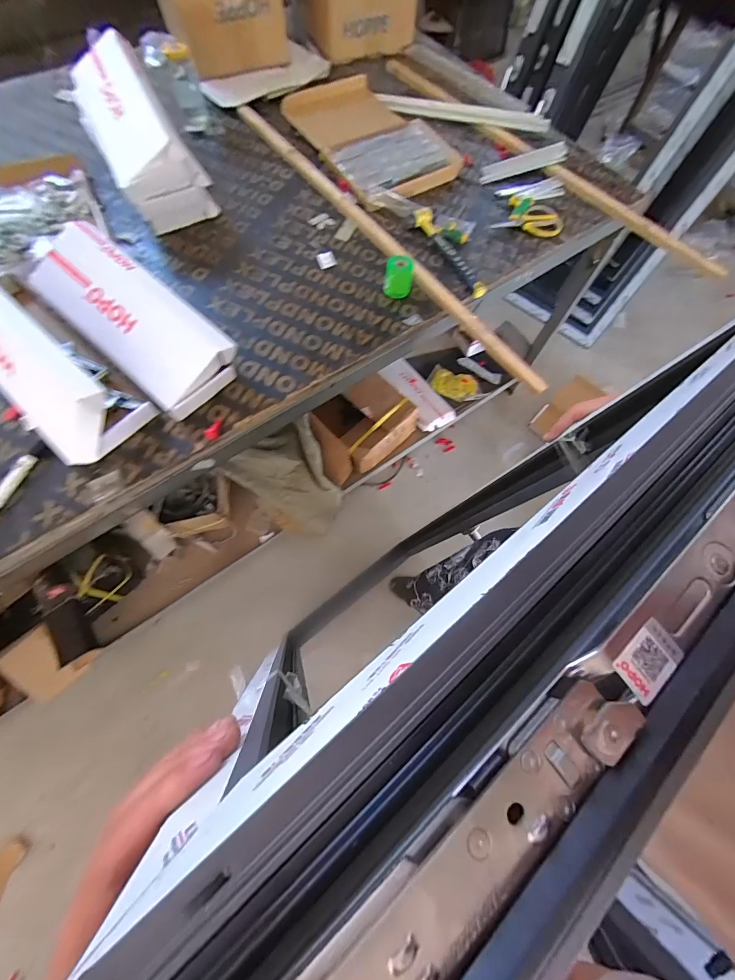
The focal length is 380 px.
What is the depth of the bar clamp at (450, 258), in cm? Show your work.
Opposite edges: (416, 209), (479, 298)
Actual size ≈ 23.5 cm
Apparent size = √((479 - 416)² + (298 - 209)²) = 109 px
Distance = focal length × actual size / apparent size = 380 × 23.5 / 109 = 81.9 cm
